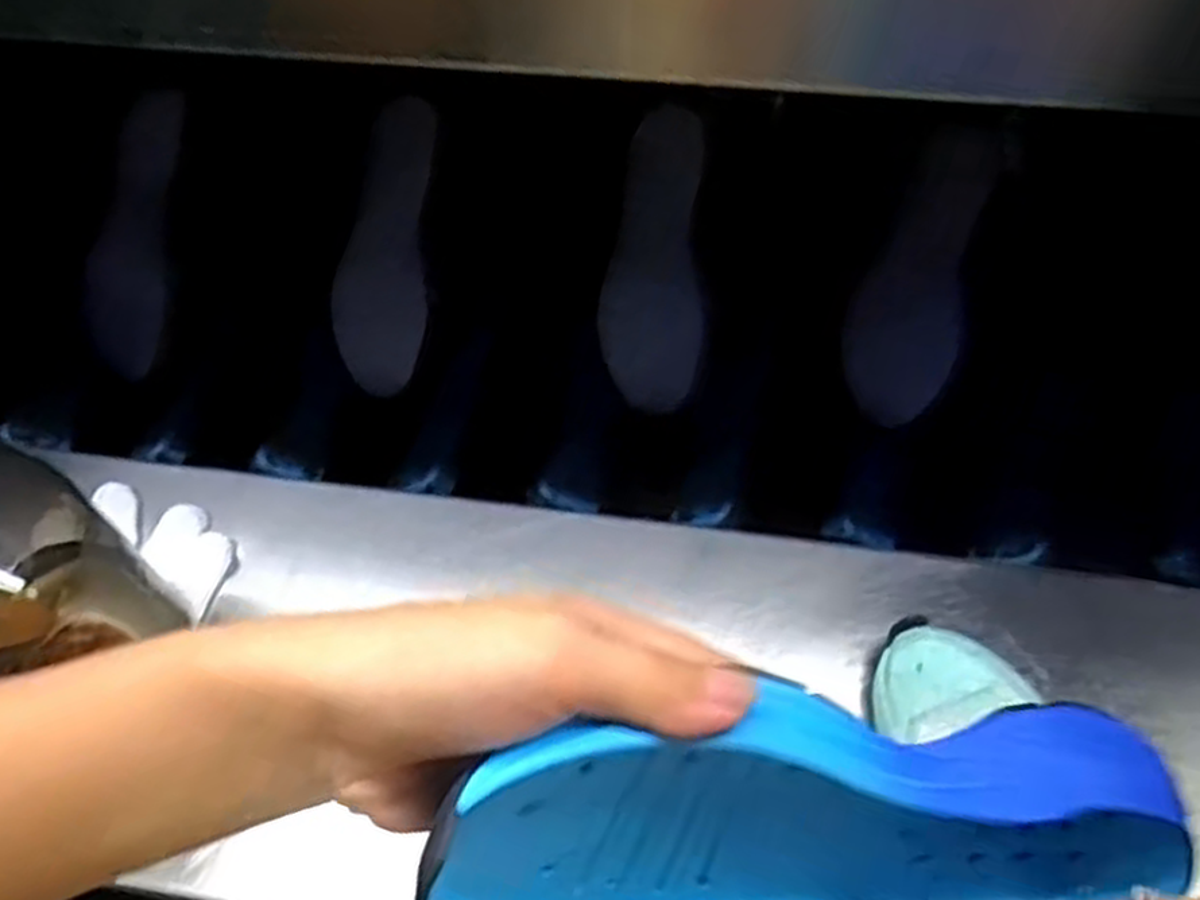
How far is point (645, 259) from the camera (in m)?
0.685
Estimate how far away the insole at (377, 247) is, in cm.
71.3
